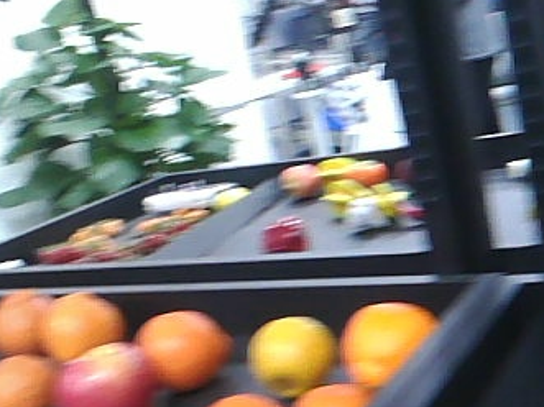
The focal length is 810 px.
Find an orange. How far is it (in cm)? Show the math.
Position in the image: (186, 343)
Edges: (168, 312), (207, 382)
Apparent size = sqrt((207 - 168)^2 + (382 - 312)^2) = 80 px
True size ≈ 9.1 cm
Depth = focal length * true size / apparent size = 810 * 9.1 / 80 = 92.1 cm
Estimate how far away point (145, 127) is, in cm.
275.9
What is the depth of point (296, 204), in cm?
177.5
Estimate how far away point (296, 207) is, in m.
1.738
